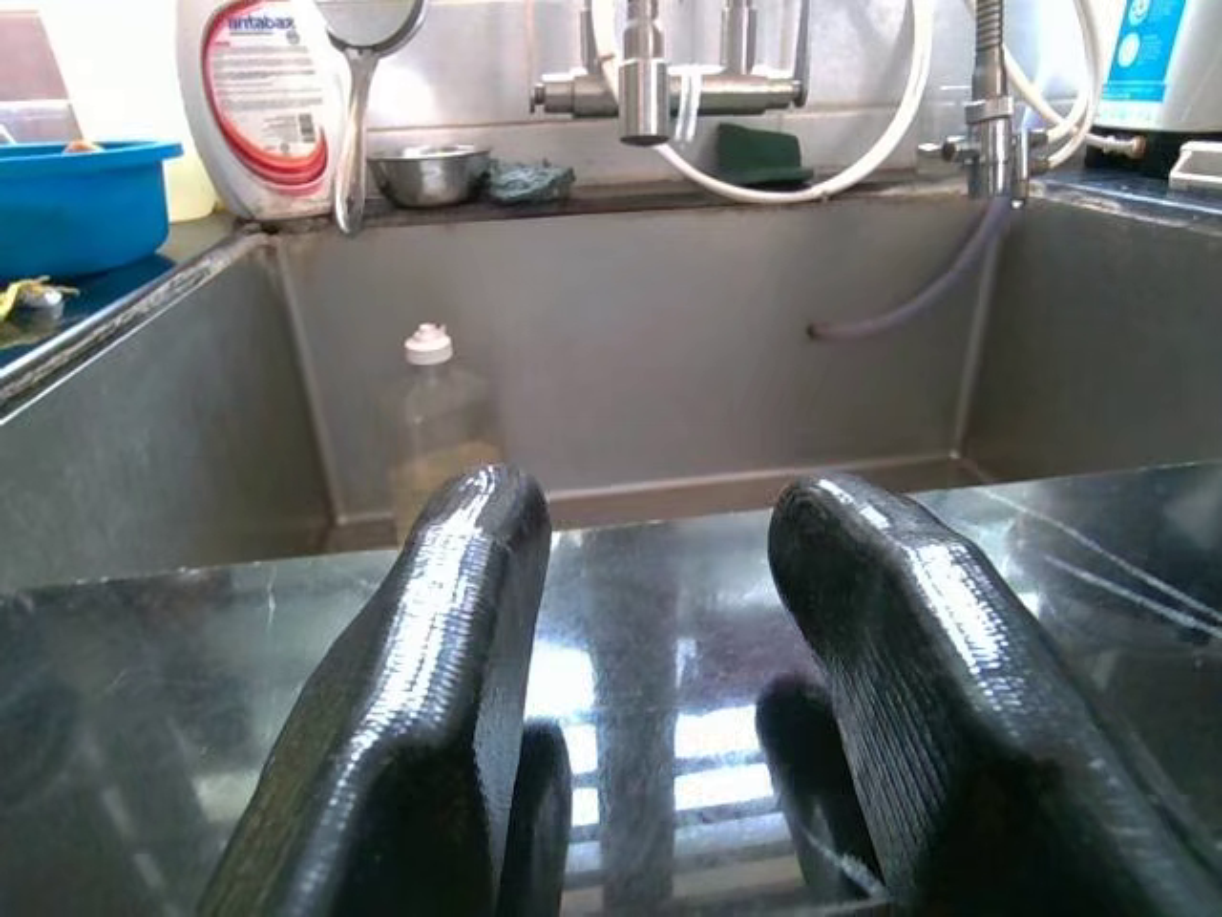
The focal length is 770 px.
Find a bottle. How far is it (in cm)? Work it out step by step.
Pixel: (447, 438)
Endpoints: (394, 430), (497, 437)
Size in pixels = √((497 − 394)² + (437 − 430)²) = 103 px
True size ≈ 6.9 cm
Distance = focal length × true size ÷ size in pixels = 770 × 6.9 ÷ 103 = 51.6 cm
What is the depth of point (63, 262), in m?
0.354
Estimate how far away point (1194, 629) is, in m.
0.113
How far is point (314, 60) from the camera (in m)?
0.469
